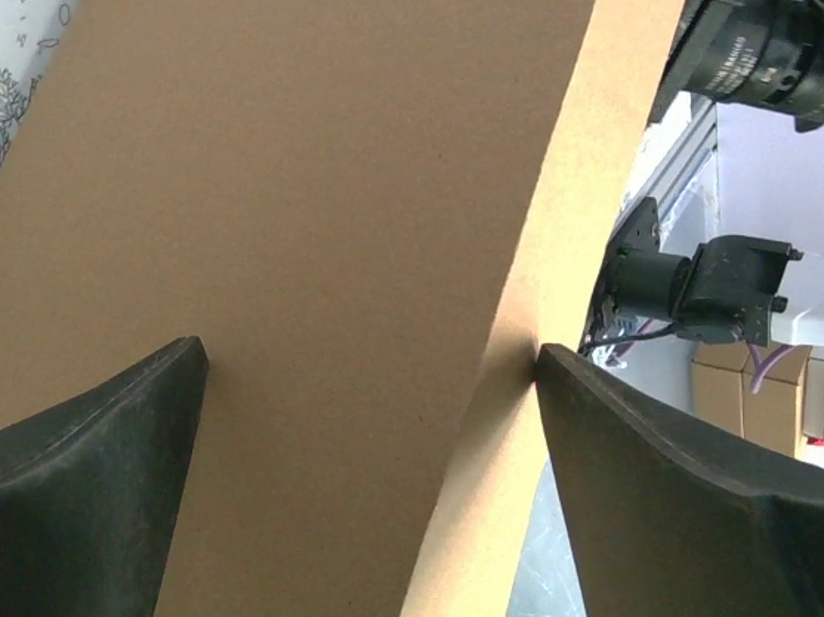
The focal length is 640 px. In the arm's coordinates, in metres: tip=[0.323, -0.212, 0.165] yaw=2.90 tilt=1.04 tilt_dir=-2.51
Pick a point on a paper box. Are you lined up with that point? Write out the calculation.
Paper box: pixel (311, 179)
Going straight down, the gripper lands at: (372, 348)
Offset right in the image ≈ -0.009 m
Offset up in the image ≈ 0.039 m
Image right, in the arm's axes = (cos(yaw), sin(yaw)) = (cos(2.90), sin(2.90)) = (-0.971, 0.239)
Image up, in the arm's axes = (-sin(yaw), cos(yaw)) = (-0.239, -0.971)
Move = offset right * image right + offset up * image up = -0.009 * (-0.971, 0.239) + 0.039 * (-0.239, -0.971) = (-0.001, -0.040) m
New position = tip + move = (0.323, -0.212) + (-0.001, -0.040) = (0.322, -0.252) m
Distance to move = sqrt((-0.001)^2 + (-0.040)^2) = 0.040 m
Lined up (within 0.02 m)? 0.040 >= 0.02, so no
